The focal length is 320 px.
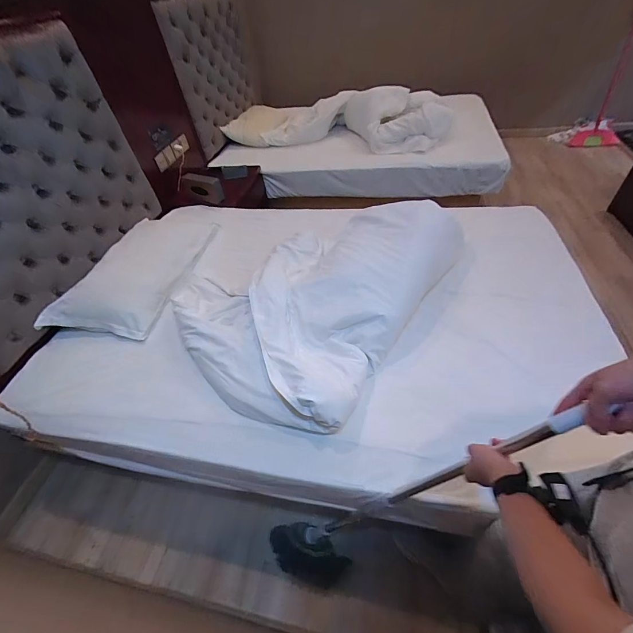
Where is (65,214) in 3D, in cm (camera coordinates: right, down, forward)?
(-115.4, -47.0, 143.9)

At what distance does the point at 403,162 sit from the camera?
239.9 centimetres

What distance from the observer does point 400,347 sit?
1.09 metres

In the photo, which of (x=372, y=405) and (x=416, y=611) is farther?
(x=416, y=611)

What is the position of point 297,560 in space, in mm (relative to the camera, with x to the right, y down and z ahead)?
(-66, 841, 1121)

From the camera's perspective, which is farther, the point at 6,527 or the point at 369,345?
the point at 6,527

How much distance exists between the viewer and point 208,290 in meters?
1.44

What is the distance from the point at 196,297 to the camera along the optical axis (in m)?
1.40

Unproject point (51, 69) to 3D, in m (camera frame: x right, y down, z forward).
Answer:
(-1.165, -1.090, 1.361)

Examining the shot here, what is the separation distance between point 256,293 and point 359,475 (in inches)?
26.87

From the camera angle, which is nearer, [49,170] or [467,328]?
[467,328]

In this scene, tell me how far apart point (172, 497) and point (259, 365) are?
815 mm

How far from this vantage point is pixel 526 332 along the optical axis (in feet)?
3.65

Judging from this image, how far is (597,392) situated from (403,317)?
2.415ft

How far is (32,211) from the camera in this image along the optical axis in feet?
4.25

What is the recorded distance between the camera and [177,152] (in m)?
2.44

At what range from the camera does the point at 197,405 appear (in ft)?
3.52

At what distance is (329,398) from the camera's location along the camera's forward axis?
848 mm

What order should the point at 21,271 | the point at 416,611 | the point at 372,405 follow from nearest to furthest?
1. the point at 372,405
2. the point at 416,611
3. the point at 21,271

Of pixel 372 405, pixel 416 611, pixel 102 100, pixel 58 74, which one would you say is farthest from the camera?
pixel 102 100

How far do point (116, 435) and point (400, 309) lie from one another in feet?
3.36

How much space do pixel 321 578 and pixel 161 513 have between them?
2.279 feet

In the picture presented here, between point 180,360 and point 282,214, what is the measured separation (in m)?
1.19
